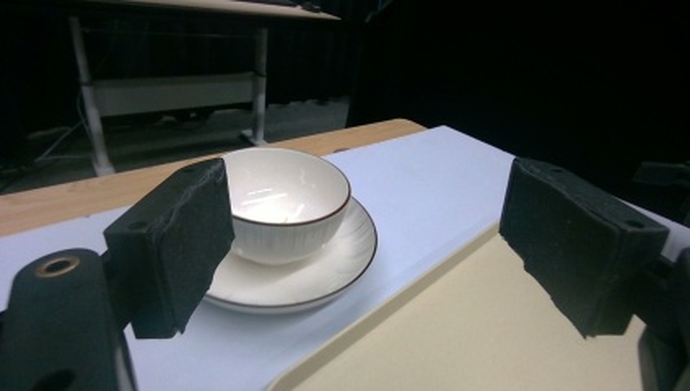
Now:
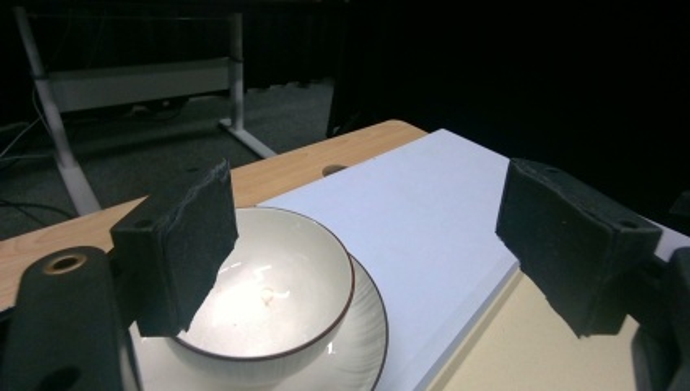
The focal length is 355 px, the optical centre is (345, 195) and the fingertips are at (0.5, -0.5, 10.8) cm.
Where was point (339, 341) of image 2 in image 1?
[338, 253]
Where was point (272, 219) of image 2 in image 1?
[289, 157]
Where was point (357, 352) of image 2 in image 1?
[351, 261]
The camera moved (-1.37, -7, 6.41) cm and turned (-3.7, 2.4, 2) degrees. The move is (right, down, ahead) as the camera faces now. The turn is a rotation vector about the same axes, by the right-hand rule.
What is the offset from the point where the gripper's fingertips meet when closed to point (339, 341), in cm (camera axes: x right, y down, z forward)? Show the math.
Same point in image 1: (338, 253)
Lens distortion: small
With the camera's turn undone = (338, 253) rotated by (3.7, -2.4, -2) degrees = (325, 230)
Shift in y = 230 - 341 = -111 px
Pixels from centre = 230 - 195 = 35 px
Depth = (focal length · move down - pixels from centre · move ahead) / shift = (355 · (-7) - 35 · 6.41) / (-111) = (-2485 - 224.35) / (-111) = -2709.35 / (-111) = 24.4 cm
Right of the camera = (x - centre x) · depth / focal length = (339 - 345) · 24.4 / 355 = -0.4 cm
Down from the camera = (y - centre y) · depth / focal length = (341 - 195) · 24.4 / 355 = 10.0 cm
Offset = (right, down, depth) - fingertips = (-0.4, 10.0, 24.4) - (0.5, -0.5, 10.8) = (-0.9, 10.5, 13.6) cm
Would closing now pinch that exact spot? no
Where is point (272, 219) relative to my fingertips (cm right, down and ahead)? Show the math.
Same point in image 1: (289, 157)
Lens distortion: small
With the camera's turn undone = (289, 157) rotated by (3.7, -2.4, -2) degrees = (271, 136)
Shift in y = 136 - 219 = -83 px
Pixels from centre = 136 - 195 = -59 px
Depth = (focal length · move down - pixels from centre · move ahead) / shift = (355 · (-7) - (-59) · 6.41) / (-83) = (-2485 - (-378.19)) / (-83) = -2106.81 / (-83) = 25.4 cm
Right of the camera = (x - centre x) · depth / focal length = (272 - 345) · 25.4 / 355 = -5.2 cm
Down from the camera = (y - centre y) · depth / focal length = (219 - 195) · 25.4 / 355 = 1.7 cm
Offset = (right, down, depth) - fingertips = (-5.2, 1.7, 25.4) - (0.5, -0.5, 10.8) = (-5.7, 2.2, 14.6) cm
Would closing now pinch that exact spot? no
